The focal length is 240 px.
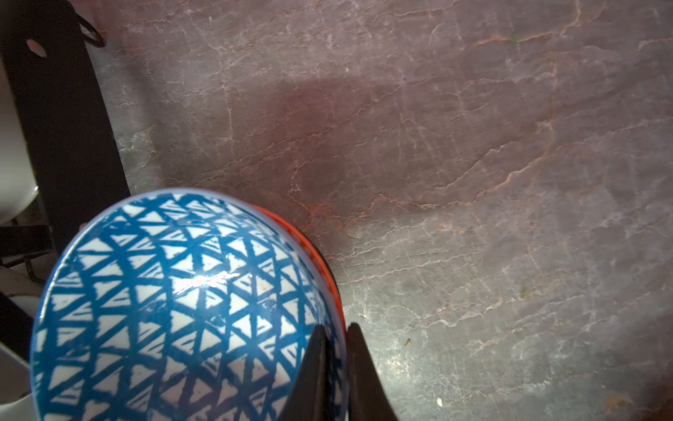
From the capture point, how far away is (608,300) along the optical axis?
0.176 meters

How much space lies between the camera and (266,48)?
180 mm

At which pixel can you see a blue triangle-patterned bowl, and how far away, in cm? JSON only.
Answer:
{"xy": [174, 309], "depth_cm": 11.8}

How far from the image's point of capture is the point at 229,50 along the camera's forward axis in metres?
0.180

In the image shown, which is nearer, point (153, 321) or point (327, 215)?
point (153, 321)

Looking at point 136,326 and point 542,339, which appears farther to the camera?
point 542,339

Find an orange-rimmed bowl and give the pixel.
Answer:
(326, 275)

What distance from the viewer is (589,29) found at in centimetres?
18.0

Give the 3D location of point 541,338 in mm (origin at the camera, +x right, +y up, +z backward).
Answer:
(155, -93, -175)

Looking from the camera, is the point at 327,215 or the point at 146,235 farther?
the point at 327,215

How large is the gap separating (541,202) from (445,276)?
0.291 feet

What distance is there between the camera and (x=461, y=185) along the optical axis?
0.583ft

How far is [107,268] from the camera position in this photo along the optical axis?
101 mm

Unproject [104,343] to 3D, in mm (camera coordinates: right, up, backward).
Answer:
(-99, -57, -103)

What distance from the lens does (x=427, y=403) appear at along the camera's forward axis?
0.573ft

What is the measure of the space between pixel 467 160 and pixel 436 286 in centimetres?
9.1

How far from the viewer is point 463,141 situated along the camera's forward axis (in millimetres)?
178

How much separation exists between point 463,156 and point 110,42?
0.280 meters

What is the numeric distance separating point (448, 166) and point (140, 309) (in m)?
0.203
